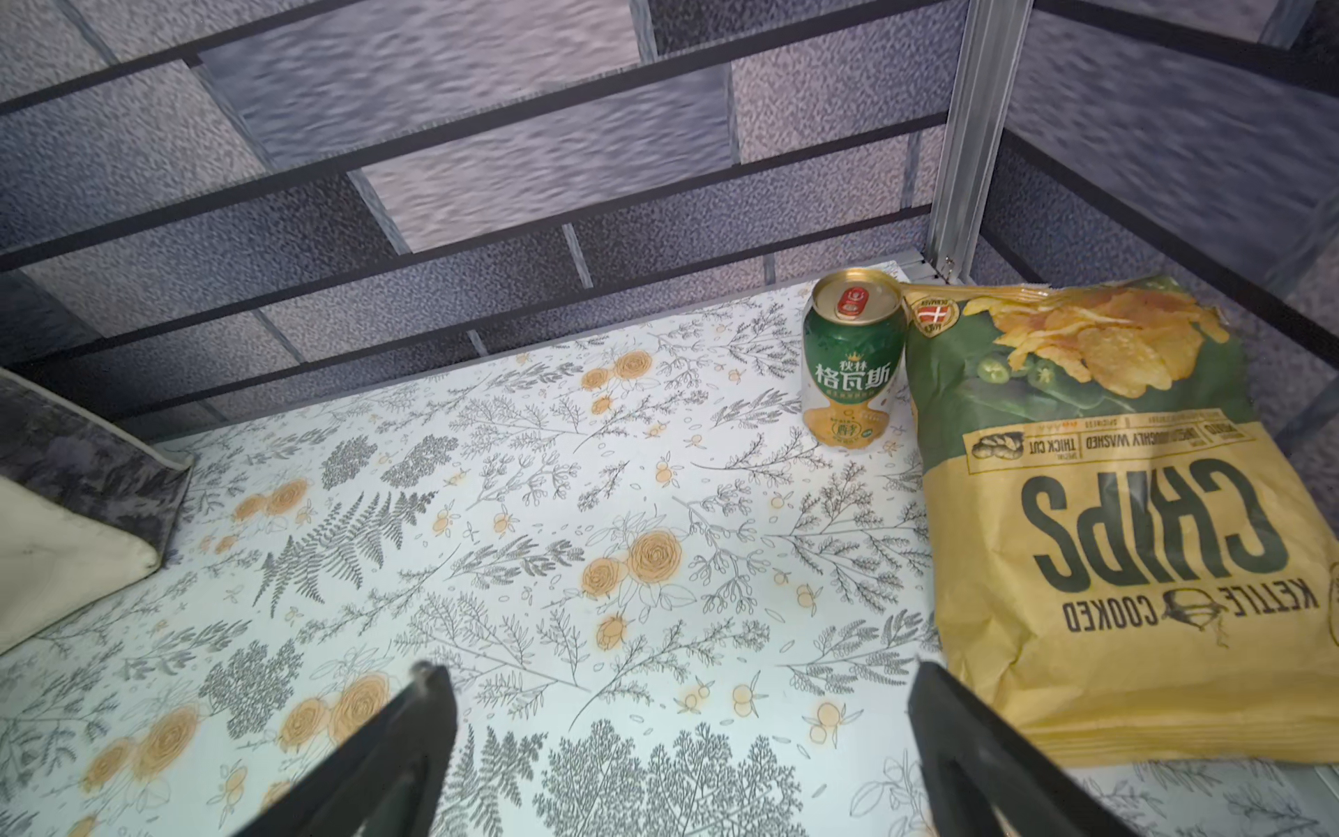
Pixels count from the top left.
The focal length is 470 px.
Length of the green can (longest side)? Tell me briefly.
I'd say 11.9 cm.
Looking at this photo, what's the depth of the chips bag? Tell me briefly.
Maybe 23.6 cm.
